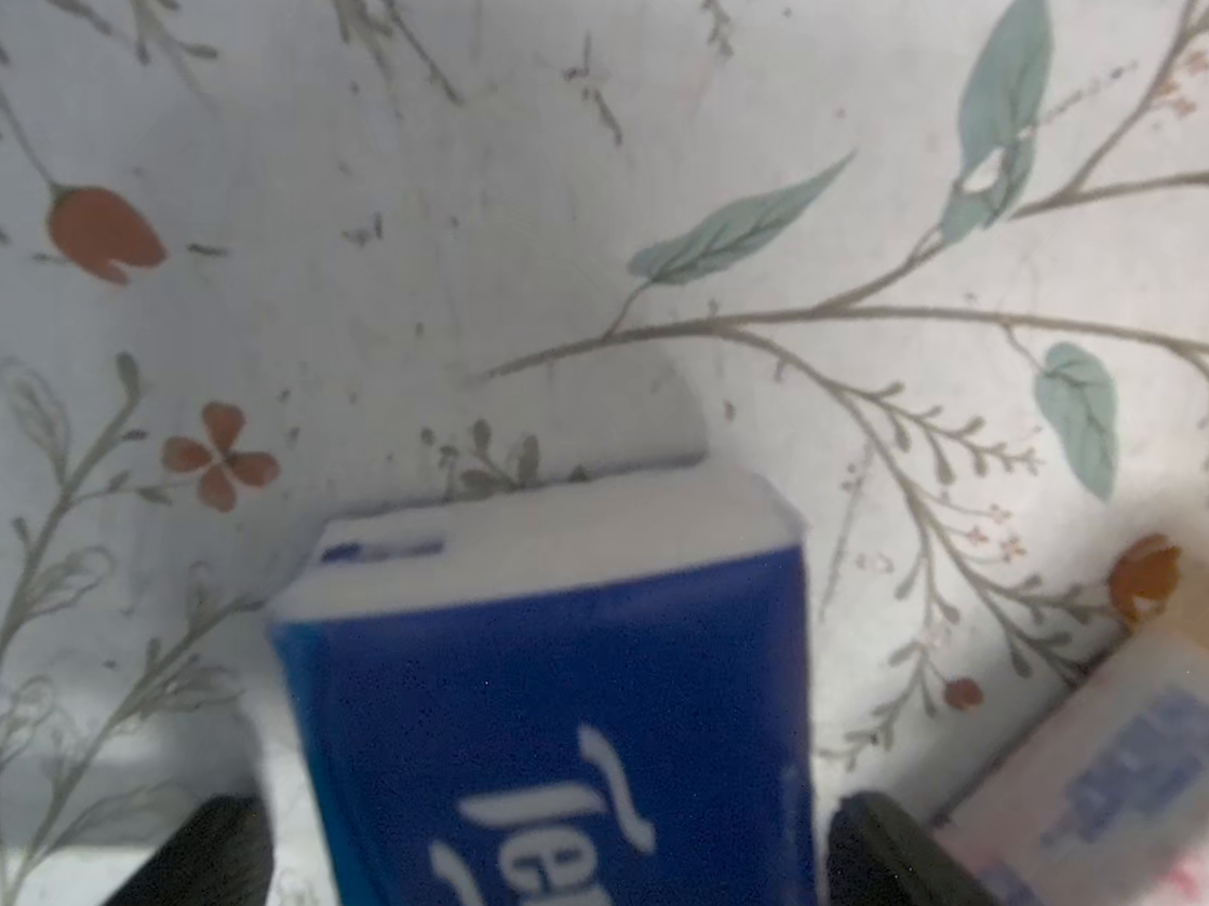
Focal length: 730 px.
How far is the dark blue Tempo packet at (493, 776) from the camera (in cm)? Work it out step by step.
True span ≈ 4.8 cm
Edges: (315, 783), (807, 765)
Span in pixels = √((807 - 315)² + (783 - 765)²) = 492 px
Distance from the camera = focal length · true span / span in pixels = 730 · 4.8 / 492 = 7.1 cm
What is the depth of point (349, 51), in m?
0.078
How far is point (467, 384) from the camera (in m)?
0.088
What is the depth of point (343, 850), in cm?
7.0
